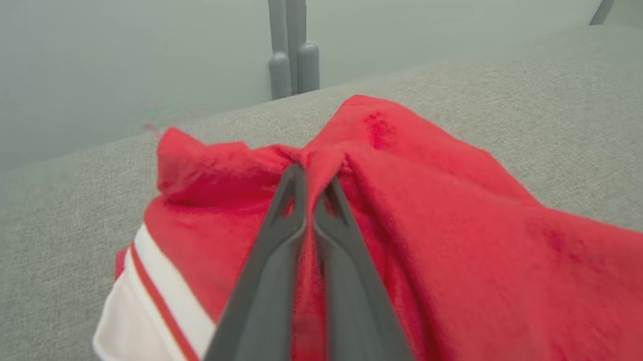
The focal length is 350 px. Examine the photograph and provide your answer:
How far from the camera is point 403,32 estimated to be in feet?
2.185

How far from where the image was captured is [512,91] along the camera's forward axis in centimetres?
32.6

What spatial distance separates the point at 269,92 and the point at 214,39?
146mm

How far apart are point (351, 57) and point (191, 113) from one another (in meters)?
0.319

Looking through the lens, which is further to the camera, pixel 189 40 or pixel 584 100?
pixel 189 40

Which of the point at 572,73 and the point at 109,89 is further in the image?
the point at 109,89

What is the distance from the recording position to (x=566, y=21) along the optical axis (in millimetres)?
876

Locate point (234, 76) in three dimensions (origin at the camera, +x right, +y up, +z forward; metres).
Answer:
(-0.152, 0.184, 0.582)

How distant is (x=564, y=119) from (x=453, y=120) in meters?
0.105

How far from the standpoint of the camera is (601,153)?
0.267 m

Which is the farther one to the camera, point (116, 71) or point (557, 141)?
point (116, 71)

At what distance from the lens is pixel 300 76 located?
2.027 ft

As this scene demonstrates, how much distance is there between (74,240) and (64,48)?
38.9 centimetres

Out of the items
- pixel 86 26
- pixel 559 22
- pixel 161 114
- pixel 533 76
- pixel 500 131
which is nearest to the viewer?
pixel 500 131

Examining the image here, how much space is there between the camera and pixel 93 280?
7.08 inches

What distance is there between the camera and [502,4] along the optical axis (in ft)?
2.391

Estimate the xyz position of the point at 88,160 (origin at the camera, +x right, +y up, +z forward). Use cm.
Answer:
(-17.6, 1.5, 24.5)

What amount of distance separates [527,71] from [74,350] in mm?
428

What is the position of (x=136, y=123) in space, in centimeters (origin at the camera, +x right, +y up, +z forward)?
(-31.5, 9.8, 55.9)

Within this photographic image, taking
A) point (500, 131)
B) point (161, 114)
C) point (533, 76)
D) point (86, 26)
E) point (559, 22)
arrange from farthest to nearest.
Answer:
point (559, 22)
point (161, 114)
point (86, 26)
point (533, 76)
point (500, 131)

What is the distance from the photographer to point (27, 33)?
0.401 metres

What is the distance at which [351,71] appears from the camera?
67.8 centimetres

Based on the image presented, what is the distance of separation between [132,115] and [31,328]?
0.459 meters
